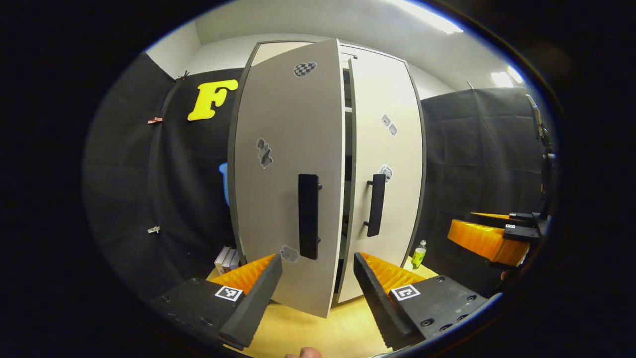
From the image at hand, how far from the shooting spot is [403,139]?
12.14 inches

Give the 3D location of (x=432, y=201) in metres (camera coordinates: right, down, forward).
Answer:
(0.757, 0.153, 0.840)

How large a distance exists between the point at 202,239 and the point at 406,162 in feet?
3.630

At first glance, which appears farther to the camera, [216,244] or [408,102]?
[216,244]

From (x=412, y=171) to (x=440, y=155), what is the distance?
0.766m

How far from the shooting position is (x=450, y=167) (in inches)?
29.61

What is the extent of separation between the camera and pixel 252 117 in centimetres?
31.6

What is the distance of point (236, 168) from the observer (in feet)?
1.169

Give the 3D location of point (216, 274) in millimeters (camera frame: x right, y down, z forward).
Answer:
(-511, 542, 553)

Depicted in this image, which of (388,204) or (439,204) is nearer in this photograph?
(388,204)

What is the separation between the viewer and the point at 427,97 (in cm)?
91.8

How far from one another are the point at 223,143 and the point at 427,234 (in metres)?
1.455

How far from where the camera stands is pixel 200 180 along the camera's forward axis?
73.4 centimetres

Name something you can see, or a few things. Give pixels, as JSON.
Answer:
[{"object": "shoe cabinet", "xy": [328, 164]}]

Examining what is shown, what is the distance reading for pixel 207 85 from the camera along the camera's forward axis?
2.170ft

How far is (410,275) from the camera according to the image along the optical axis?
0.088m

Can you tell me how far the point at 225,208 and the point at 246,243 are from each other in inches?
21.64

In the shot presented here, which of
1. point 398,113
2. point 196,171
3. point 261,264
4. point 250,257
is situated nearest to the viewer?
point 261,264
